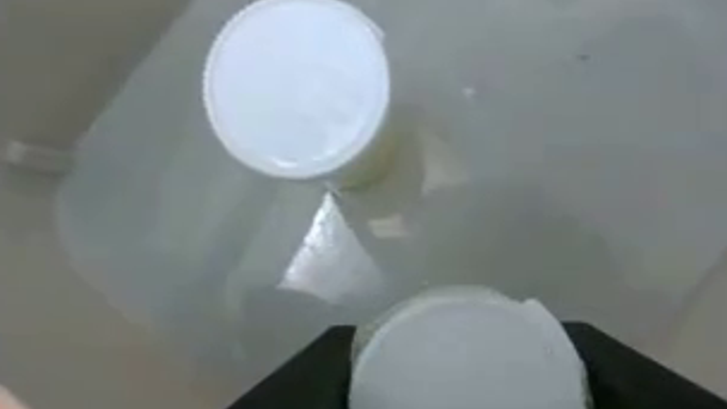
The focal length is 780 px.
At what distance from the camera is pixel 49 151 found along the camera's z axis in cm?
16.5

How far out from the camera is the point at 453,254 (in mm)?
161

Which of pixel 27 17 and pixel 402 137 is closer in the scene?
pixel 27 17

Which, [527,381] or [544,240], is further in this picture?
[544,240]

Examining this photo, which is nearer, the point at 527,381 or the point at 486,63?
the point at 527,381

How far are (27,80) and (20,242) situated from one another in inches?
1.30

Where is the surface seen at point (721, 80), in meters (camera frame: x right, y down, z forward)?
(0.073, -0.025, 0.156)

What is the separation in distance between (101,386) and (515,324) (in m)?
0.088

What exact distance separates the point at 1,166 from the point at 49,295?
0.087 feet

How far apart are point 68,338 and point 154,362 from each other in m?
0.020

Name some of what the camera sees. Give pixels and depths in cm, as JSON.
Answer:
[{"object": "white-capped pill bottle", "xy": [467, 407], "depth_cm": 8.5}]

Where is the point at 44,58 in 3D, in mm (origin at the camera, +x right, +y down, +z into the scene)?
(-59, -27, 146)

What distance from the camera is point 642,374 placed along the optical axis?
0.277 ft

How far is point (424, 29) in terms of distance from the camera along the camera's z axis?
16.5 centimetres

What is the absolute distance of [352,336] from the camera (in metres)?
0.103

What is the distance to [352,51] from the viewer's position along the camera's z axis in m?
0.106

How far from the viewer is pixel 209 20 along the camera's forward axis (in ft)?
0.562

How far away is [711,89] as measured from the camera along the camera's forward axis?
15.6cm
